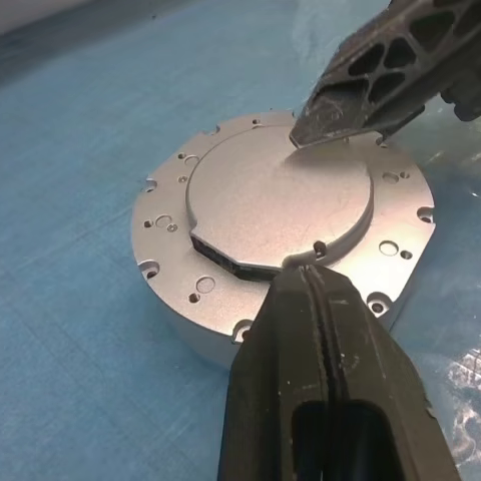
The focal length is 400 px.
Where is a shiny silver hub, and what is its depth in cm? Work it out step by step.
Pixel: (242, 205)
Edges: (142, 271), (423, 179)
Span in the image = sqrt((423 - 142)**2 + (271 - 179)**2) = 296 px
Real span ~ 9.4 cm
Distance = focal length * real span / span in the image = 400 * 9.4 / 296 = 12.7 cm
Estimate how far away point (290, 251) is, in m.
0.11
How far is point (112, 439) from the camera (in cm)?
12.1
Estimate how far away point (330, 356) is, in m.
0.06
